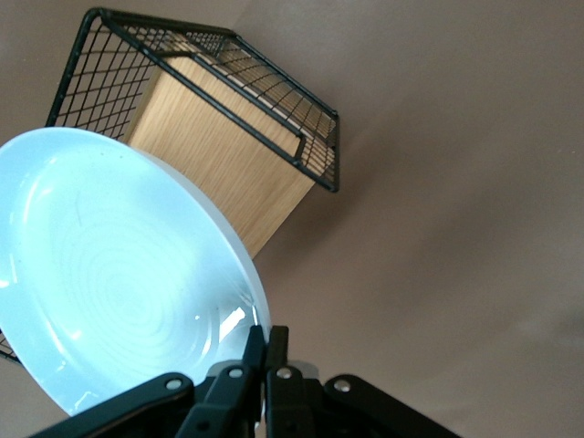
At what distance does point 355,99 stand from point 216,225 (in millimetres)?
324

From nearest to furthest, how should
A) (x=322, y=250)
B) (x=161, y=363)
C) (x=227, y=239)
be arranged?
(x=227, y=239)
(x=161, y=363)
(x=322, y=250)

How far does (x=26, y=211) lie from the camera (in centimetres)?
18.5

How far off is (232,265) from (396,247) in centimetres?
37.5

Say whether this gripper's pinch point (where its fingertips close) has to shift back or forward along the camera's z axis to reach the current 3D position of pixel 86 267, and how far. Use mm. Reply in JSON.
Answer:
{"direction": "forward", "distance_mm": 30}

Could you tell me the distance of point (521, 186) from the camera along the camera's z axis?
0.433m

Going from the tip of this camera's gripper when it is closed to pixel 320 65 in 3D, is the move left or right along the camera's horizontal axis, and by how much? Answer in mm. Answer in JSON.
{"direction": "right", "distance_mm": 41}

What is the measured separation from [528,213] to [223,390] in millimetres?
470

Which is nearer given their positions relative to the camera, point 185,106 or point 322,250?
point 185,106

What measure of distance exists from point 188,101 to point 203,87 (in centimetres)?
3.2

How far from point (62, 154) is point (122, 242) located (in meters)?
0.049

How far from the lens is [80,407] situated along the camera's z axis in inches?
7.90

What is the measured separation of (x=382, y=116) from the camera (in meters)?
0.419

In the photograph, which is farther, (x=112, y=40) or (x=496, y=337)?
(x=496, y=337)

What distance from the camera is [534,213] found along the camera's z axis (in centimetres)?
44.6

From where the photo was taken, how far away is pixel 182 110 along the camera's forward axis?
29.1 centimetres

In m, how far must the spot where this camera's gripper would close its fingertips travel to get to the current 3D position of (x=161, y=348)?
0.075

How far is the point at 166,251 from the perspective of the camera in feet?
0.572

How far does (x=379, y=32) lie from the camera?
382mm

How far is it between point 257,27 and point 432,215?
31.5 cm

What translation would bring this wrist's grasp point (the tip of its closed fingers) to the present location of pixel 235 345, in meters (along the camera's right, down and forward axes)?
(-0.018, 0.003, 0.012)

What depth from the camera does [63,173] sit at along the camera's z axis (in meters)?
0.169

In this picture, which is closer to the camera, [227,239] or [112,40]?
[227,239]

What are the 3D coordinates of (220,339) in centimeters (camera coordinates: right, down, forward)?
(-3.8, 6.1, 18.1)

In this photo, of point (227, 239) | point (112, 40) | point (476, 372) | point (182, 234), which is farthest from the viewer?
point (476, 372)

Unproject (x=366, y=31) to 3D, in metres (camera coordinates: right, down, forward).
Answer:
(0.079, -0.206, 0.383)

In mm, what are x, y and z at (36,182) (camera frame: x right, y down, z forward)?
(-128, -19, 174)
